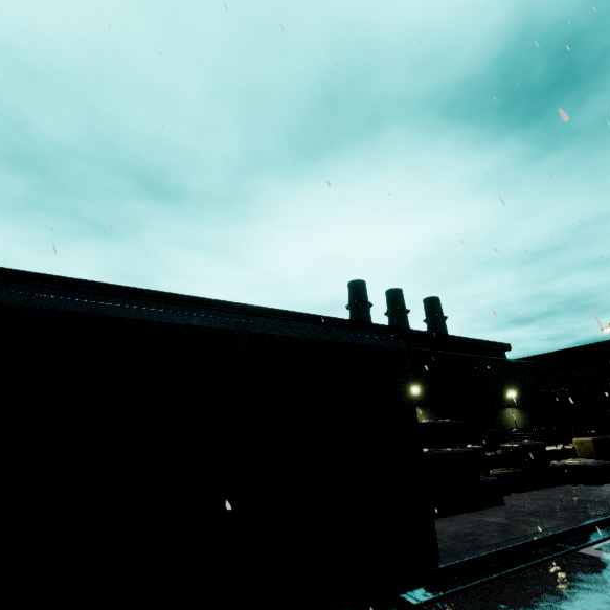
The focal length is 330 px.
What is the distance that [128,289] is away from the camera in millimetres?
18556

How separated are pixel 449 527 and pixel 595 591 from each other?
3.58 metres

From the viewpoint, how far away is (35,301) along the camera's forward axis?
9.23ft

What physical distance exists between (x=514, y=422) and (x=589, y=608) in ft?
53.8

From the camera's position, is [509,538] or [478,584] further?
[509,538]

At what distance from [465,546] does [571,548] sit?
8.62 ft

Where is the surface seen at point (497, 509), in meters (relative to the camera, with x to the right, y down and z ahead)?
(6.31, 6.78, 11.46)

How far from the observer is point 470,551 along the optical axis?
24.4ft

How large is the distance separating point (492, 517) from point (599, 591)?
14.5 feet

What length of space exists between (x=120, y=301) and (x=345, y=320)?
907 inches

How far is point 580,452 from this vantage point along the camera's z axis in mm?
18715

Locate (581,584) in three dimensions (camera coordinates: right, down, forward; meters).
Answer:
(5.10, 5.21, 6.50)

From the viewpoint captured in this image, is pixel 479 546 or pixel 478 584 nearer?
pixel 478 584

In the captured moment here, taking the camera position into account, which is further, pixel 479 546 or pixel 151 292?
pixel 151 292

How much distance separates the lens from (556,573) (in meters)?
6.98

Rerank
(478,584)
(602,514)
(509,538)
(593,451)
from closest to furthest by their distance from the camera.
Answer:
(478,584) < (509,538) < (602,514) < (593,451)

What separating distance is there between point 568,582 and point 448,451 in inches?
199

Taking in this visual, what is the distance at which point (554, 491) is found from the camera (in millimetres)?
14333

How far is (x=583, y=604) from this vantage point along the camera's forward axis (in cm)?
578

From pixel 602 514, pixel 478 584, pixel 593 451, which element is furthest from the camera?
pixel 593 451

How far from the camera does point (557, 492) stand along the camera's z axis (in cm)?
1408

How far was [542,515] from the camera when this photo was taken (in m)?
10.5

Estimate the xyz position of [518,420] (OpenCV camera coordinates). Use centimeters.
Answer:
(1245, 679, 2034)
